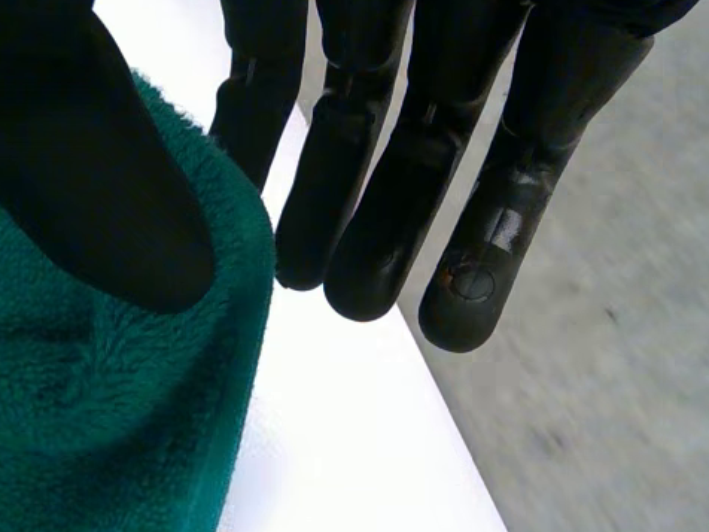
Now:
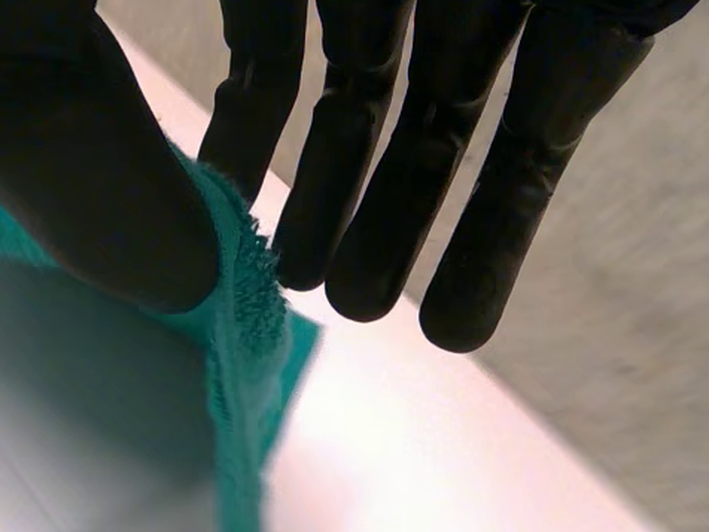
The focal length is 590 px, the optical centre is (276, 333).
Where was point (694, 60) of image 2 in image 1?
out of view
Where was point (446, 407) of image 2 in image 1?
out of view
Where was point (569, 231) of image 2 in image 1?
[675, 431]
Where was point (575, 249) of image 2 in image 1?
[675, 456]
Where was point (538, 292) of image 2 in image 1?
[607, 486]
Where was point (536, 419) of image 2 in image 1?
out of view
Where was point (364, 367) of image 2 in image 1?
[361, 511]
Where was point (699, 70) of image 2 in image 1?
out of view
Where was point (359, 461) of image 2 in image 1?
out of view
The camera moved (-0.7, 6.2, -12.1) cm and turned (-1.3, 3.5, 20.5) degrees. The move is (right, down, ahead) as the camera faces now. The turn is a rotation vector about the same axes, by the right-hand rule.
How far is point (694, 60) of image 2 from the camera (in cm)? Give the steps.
In image 1: out of view, so can't triangulate
Depth by eye ≈ 53.2 cm
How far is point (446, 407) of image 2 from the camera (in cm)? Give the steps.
In image 1: out of view, so can't triangulate
Depth by eye ≈ 58.0 cm
